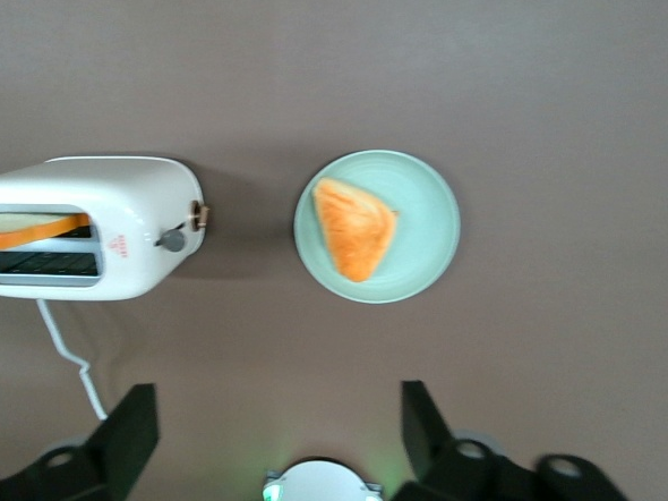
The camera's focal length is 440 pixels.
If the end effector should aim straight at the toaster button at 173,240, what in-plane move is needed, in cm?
13.2 cm left, 0.4 cm up
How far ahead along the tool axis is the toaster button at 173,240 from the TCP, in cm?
29.4 cm
